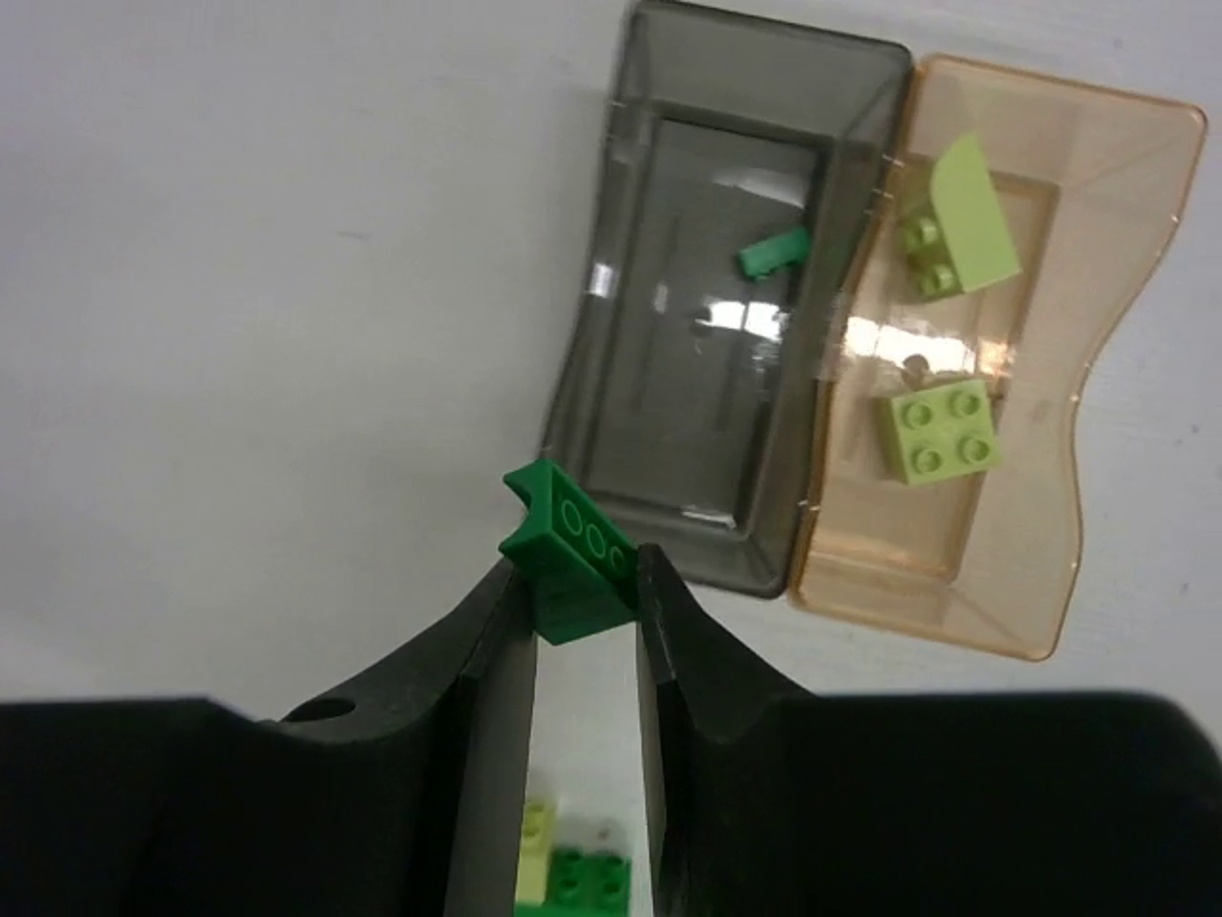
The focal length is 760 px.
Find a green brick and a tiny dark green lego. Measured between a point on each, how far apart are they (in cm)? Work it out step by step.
Green brick: at (940, 438), depth ≈ 25.6 cm
Tiny dark green lego: at (575, 558), depth ≈ 13.1 cm
Difference in the image plane ≈ 12.0 cm
Depth difference = 25.6 - 13.1 = 12.5 cm
Distance = sqrt(difference in the image plane^2 + depth difference^2) = sqrt(12.0^2 + 12.5^2) = 17.3 cm
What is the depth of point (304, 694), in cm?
30.1
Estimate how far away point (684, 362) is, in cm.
27.8
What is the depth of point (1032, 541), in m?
0.239
